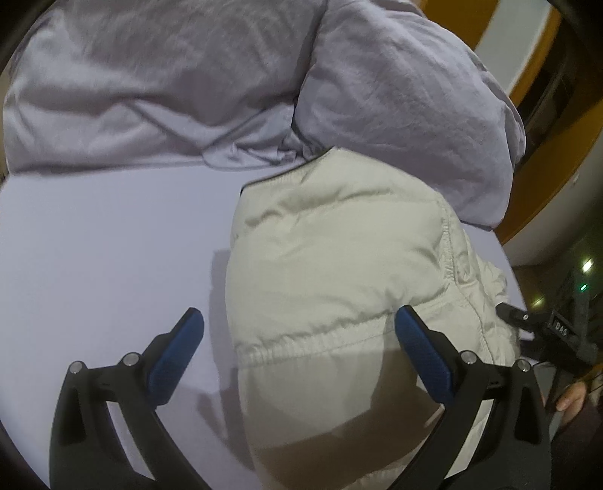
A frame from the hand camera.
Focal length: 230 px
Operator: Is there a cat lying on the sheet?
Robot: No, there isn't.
Operator: Which object, the point at (190, 391) or the point at (252, 154), has more distance to the camera?
Robot: point at (252, 154)
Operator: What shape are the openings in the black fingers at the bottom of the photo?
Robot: The openings are roughly triangular or four-sided, with slanted sides.
Operator: how far away is the point at (334, 319) from the camera in this shot
(Unit: cm) Just the number.
Robot: 10.2
Operator: Estimate the distance from the camera to the lilac bed sheet at (106, 241). (Unit: cm) Just the number.
Robot: 16.3
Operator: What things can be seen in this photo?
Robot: There is a puffy off-white padded item, a pale lilac sheet, pillows, black gripper fingers, and part of a hand near another black device.
Operator: dist the lilac bed sheet at (106, 241) to the point at (193, 287) in cm? Just the number.
Robot: 10.7
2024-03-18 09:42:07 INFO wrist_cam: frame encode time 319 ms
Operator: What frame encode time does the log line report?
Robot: The log line reports a frame encode time of 319 ms.
